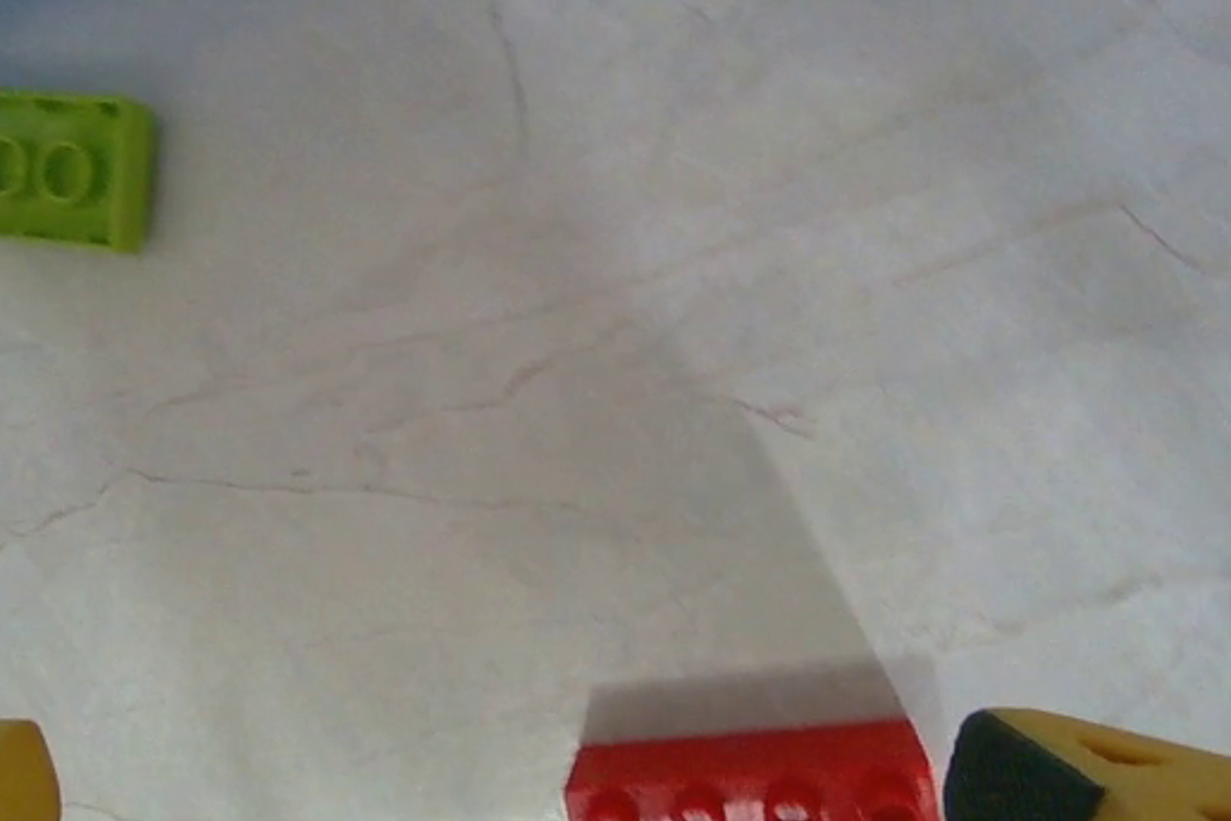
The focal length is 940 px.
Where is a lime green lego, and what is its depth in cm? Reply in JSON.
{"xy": [34, 165], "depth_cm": 20.2}
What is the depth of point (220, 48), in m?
0.198
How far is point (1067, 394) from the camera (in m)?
0.163
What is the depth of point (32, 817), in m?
0.089
